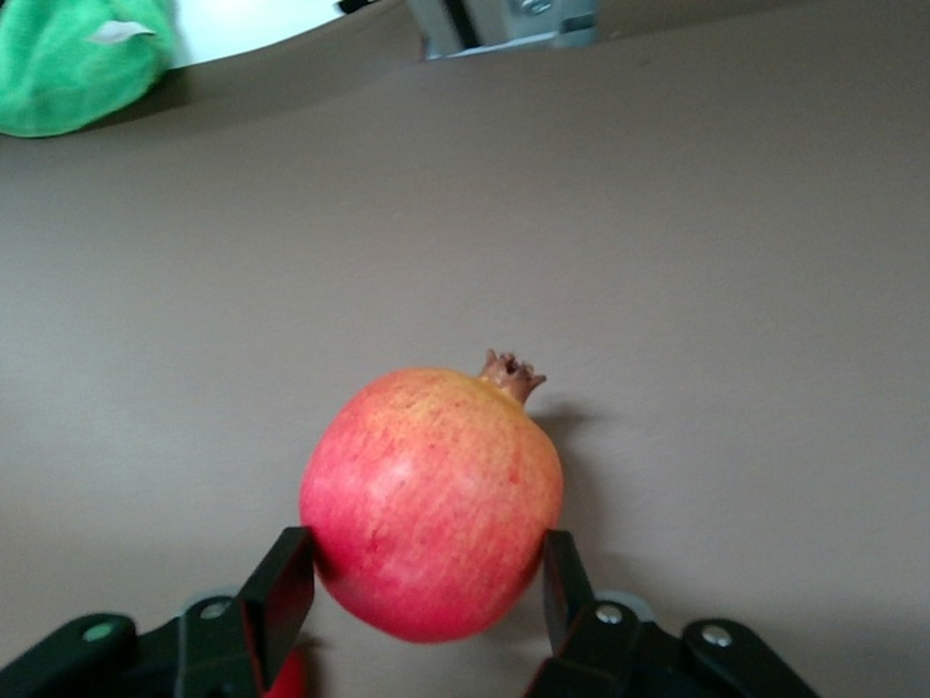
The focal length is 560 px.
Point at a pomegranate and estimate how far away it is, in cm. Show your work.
Position in the image: (430, 487)
Opposite edges: (408, 368), (457, 638)
Apparent span = sqrt((457 - 408)**2 + (638 - 368)**2) = 274 px
Physical span ~ 7.1 cm
Distance = focal length * physical span / apparent span = 560 * 7.1 / 274 = 14.5 cm
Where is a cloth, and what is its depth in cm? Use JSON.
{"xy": [79, 58], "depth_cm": 40.2}
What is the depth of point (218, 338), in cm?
27.6
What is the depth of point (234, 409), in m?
0.259
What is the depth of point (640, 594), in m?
0.181
